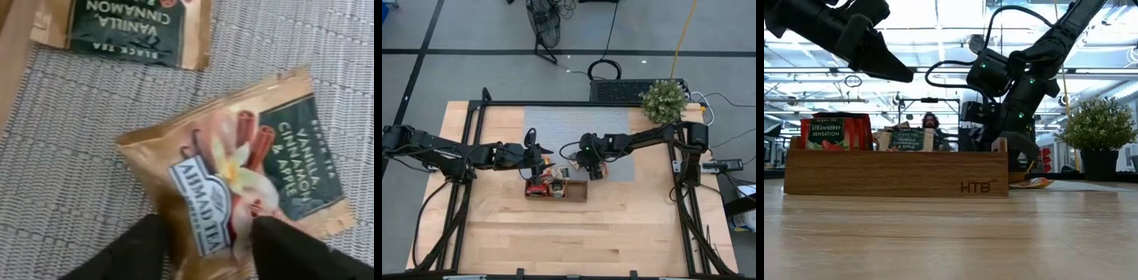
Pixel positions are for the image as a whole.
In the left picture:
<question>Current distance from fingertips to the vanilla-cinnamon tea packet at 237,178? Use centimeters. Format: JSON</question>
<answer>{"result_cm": 1.9}</answer>
